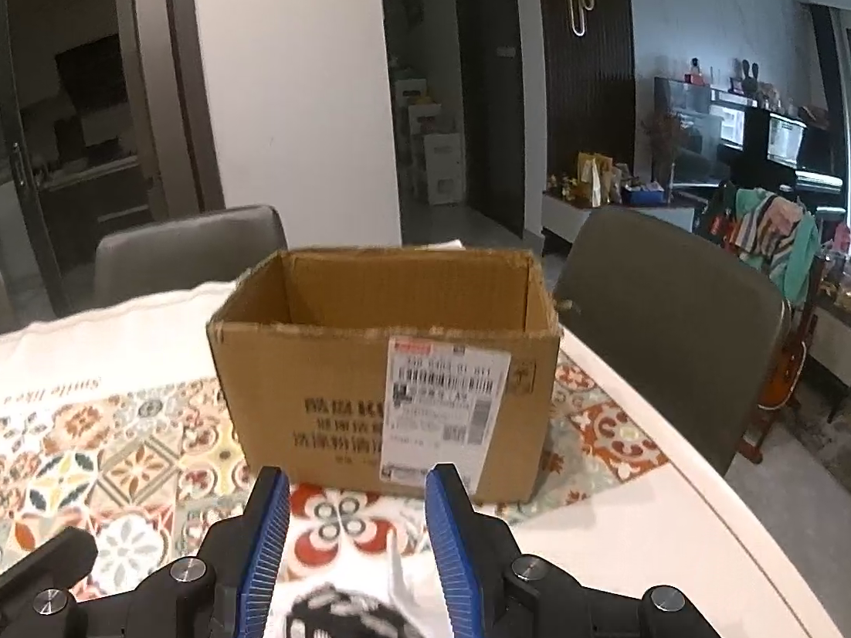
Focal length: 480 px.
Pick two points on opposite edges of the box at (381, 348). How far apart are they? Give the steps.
True size ≈ 19.6 cm
Edges: (379, 490), (384, 248)
Size in pixels = √((384 - 379)² + (490 - 248)²) = 242 px
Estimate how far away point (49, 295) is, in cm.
153.9
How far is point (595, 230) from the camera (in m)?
0.581
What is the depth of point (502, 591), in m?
0.077
